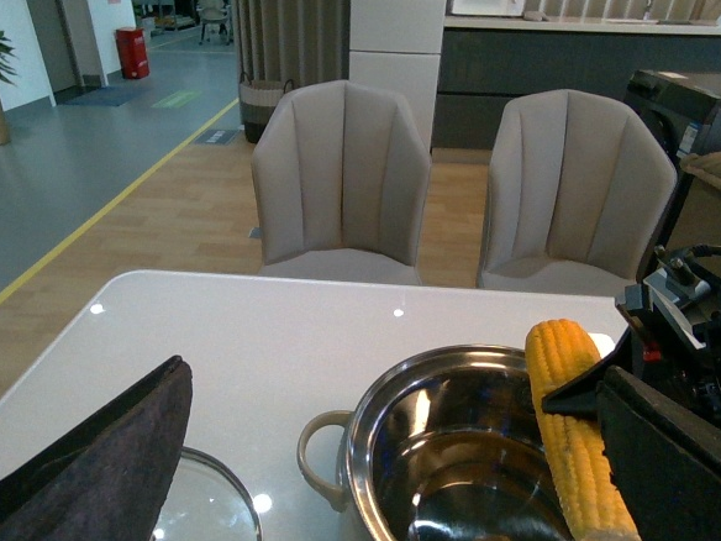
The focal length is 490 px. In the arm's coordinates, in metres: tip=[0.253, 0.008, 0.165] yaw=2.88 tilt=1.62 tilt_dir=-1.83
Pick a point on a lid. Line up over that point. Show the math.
Lid: at (209, 520)
Where the gripper would land: below the image
Error right in the image ≈ -0.125 m
Error up in the image ≈ 0.212 m
Image right, in the arm's axes = (cos(yaw), sin(yaw)) = (cos(2.88), sin(2.88)) = (-0.966, 0.259)
Image up, in the arm's axes = (-sin(yaw), cos(yaw)) = (-0.259, -0.966)
Move = error right * image right + error up * image up = -0.125 * (-0.966, 0.259) + 0.212 * (-0.259, -0.966) = (0.066, -0.237) m
Target = tip + move = (0.253, 0.008) + (0.066, -0.237) = (0.319, -0.229) m
Distance to move = sqrt(0.066^2 + (-0.237)^2) = 0.246 m
Lined up already (within 0.02 m)? 0.246 >= 0.02, so no
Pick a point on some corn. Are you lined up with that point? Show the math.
Corn: at (561, 350)
Where the gripper would land: below the image
Error right in the image ≈ 0.149 m
Error up in the image ≈ 0.206 m
Image right, in the arm's axes = (cos(yaw), sin(yaw)) = (cos(2.88), sin(2.88)) = (-0.966, 0.259)
Image up, in the arm's axes = (-sin(yaw), cos(yaw)) = (-0.259, -0.966)
Move = error right * image right + error up * image up = 0.149 * (-0.966, 0.259) + 0.206 * (-0.259, -0.966) = (-0.197, -0.160) m
Target = tip + move = (0.253, 0.008) + (-0.197, -0.160) = (0.056, -0.152) m
Distance to move = sqrt((-0.197)^2 + (-0.160)^2) = 0.254 m
Lined up (within 0.02 m)? 0.254 >= 0.02, so no
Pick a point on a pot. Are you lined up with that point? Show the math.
Pot: at (442, 479)
Where the gripper would land: below the image
Error right in the image ≈ 0.082 m
Error up in the image ≈ 0.220 m
Image right, in the arm's axes = (cos(yaw), sin(yaw)) = (cos(2.88), sin(2.88)) = (-0.966, 0.259)
Image up, in the arm's axes = (-sin(yaw), cos(yaw)) = (-0.259, -0.966)
Move = error right * image right + error up * image up = 0.082 * (-0.966, 0.259) + 0.220 * (-0.259, -0.966) = (-0.136, -0.191) m
Target = tip + move = (0.253, 0.008) + (-0.136, -0.191) = (0.117, -0.183) m
Distance to move = sqrt((-0.136)^2 + (-0.191)^2) = 0.234 m
Lined up (within 0.02 m)? 0.234 >= 0.02, so no
